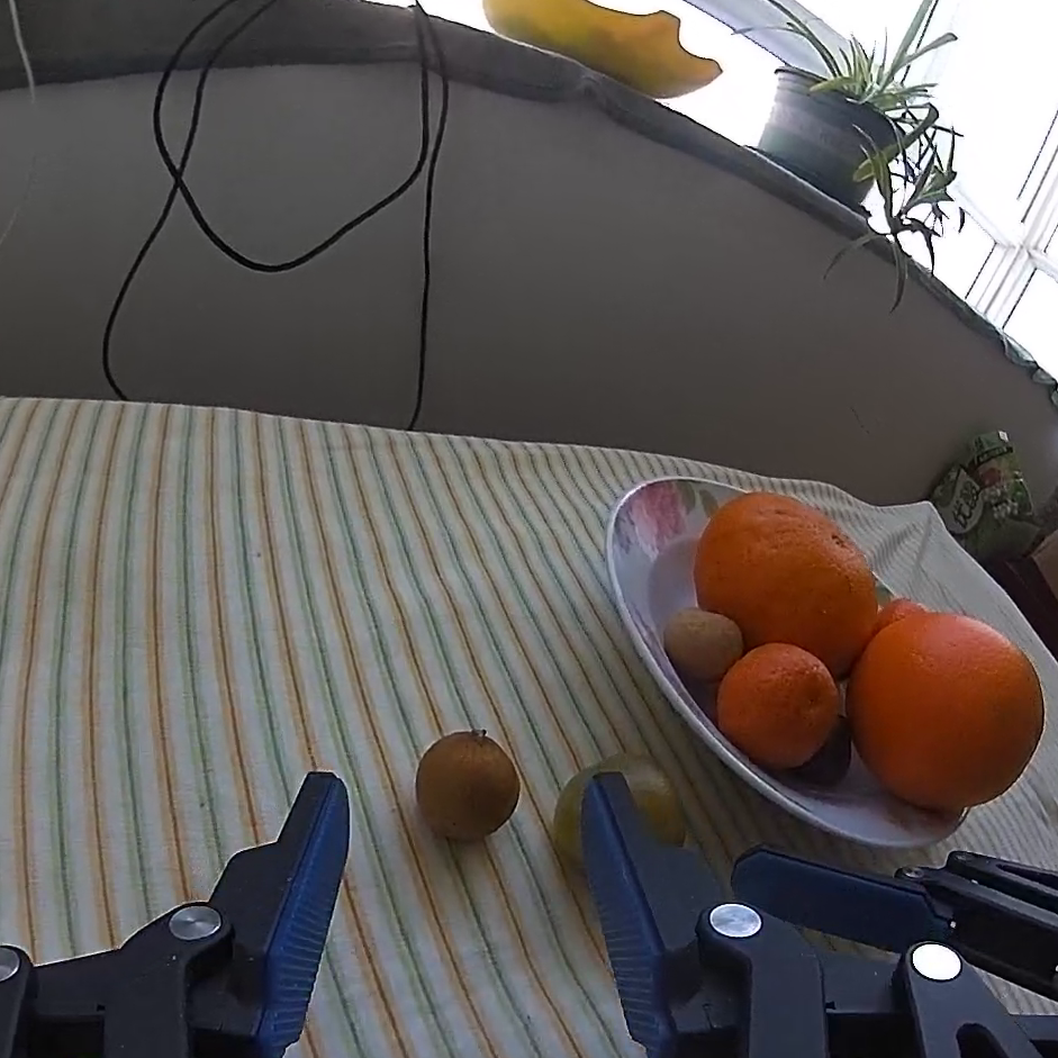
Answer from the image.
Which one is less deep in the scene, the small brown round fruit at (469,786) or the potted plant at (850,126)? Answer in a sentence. The closer one is the small brown round fruit.
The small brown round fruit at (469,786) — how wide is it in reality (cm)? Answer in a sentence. I'd estimate 2.4 cm.
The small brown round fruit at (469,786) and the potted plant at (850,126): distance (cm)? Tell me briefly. Straight line: 60.7 cm.
